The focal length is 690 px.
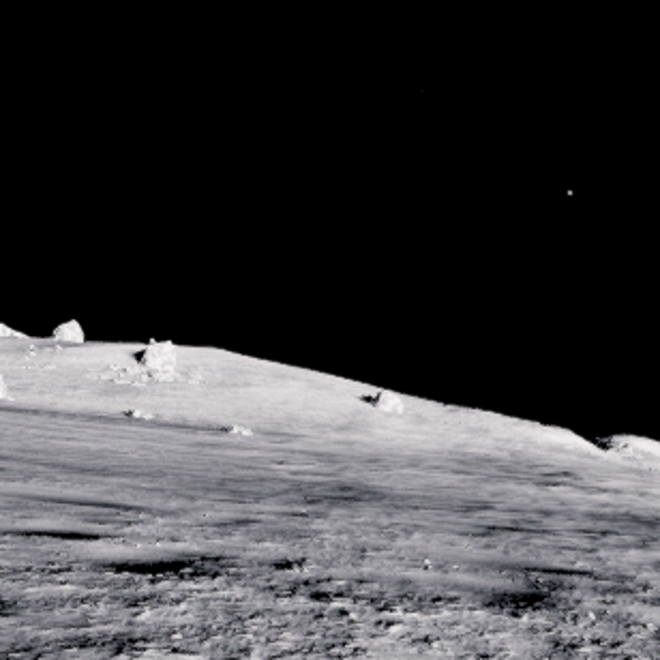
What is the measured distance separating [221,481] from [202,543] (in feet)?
24.8

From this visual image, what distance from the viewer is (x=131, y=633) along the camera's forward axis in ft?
8.59

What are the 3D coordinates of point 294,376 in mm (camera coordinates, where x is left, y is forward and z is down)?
(3855, 80551, 5588)

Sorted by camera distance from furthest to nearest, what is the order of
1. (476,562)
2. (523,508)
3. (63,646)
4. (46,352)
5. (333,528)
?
(46,352) → (523,508) → (333,528) → (476,562) → (63,646)

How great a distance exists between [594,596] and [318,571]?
193 cm

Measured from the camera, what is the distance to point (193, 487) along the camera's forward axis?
10181 millimetres

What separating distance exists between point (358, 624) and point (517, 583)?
2148mm

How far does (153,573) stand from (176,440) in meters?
24.3

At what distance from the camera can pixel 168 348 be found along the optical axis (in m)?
71.0

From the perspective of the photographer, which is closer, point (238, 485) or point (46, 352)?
point (238, 485)

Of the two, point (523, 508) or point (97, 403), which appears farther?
point (97, 403)

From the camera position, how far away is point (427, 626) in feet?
10.7

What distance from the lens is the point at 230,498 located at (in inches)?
357

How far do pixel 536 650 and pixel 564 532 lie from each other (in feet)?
26.1

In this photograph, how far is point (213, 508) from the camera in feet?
24.3

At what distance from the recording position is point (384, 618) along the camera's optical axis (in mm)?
3329

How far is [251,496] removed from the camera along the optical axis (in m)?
9.93

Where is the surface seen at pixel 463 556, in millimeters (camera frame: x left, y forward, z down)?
(-1202, 6087, 2013)

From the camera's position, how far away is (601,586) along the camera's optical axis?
5.24 meters

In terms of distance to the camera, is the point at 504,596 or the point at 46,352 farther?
the point at 46,352

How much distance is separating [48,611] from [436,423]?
73.1 m

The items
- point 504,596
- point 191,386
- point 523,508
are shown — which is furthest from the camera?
point 191,386

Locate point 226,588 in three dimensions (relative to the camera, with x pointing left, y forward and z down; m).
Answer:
(0.52, 3.60, 1.33)
